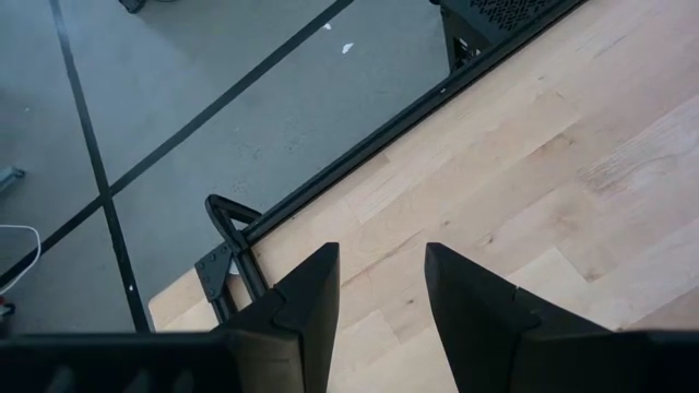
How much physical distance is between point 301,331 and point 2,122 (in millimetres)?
3513

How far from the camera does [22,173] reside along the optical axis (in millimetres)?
2243

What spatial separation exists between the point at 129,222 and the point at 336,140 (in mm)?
1191

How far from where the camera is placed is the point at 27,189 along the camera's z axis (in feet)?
7.201

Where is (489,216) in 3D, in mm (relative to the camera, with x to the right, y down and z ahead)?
(155, 19, 397)

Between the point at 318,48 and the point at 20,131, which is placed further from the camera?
the point at 20,131

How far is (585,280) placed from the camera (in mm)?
352

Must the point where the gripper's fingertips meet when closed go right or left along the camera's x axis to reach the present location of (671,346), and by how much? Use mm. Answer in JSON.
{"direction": "right", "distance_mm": 22}

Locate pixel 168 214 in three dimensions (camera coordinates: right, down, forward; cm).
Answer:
(-90.6, 7.4, 173.6)

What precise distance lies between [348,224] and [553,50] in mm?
324

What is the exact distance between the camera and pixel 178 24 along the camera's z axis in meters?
2.082

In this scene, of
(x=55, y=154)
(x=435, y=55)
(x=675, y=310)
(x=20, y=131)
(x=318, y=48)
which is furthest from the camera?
(x=20, y=131)

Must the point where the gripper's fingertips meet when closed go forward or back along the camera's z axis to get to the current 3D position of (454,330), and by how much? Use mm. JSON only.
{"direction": "back", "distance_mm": 27}

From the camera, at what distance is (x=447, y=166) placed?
1.404ft

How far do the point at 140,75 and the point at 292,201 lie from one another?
2131 mm

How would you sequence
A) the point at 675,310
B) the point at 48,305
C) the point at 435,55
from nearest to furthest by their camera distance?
1. the point at 675,310
2. the point at 435,55
3. the point at 48,305

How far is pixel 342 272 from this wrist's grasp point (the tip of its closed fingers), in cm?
33.8

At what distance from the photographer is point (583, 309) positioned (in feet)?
1.134

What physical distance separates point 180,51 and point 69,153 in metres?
0.945

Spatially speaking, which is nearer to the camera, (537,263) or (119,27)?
(537,263)

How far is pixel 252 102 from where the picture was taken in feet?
5.656

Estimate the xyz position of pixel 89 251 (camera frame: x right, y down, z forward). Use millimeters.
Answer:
(-1405, 279, 1867)

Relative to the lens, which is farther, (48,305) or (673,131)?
(48,305)

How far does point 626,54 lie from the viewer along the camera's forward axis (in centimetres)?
39.2

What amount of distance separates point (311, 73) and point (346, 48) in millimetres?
196

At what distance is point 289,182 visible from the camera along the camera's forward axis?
60.50 inches

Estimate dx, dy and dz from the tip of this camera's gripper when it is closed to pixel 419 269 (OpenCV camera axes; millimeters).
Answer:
(68, 61, 299)
